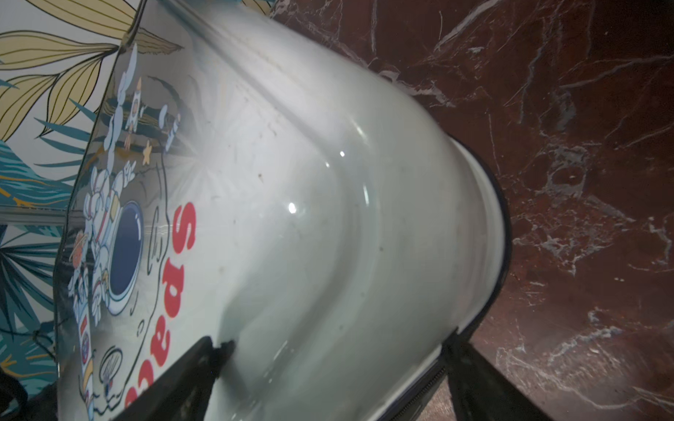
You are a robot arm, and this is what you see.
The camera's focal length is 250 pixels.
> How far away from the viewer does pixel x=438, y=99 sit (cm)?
around 29.3cm
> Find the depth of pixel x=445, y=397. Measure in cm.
around 26.0cm
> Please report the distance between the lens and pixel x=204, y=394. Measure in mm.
around 84mm
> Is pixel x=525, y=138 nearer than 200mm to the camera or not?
no
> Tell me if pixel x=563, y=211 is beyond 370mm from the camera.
no
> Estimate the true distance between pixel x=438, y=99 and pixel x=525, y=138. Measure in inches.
around 3.9in
